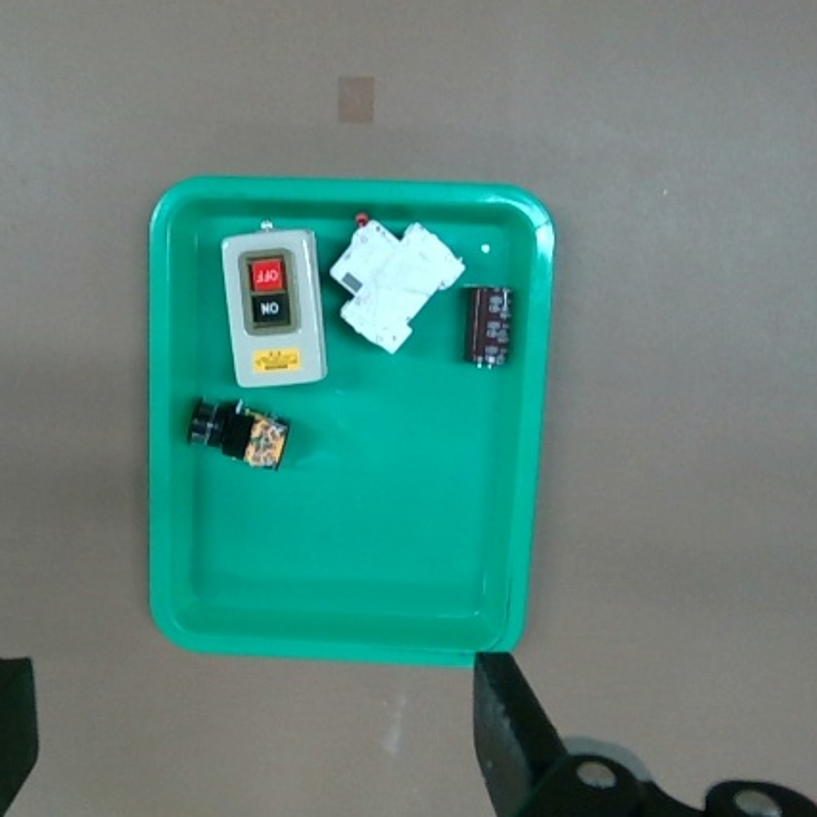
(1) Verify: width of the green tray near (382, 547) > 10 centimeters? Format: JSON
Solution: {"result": true}
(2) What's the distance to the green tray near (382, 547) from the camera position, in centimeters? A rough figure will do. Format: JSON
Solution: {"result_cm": 53}
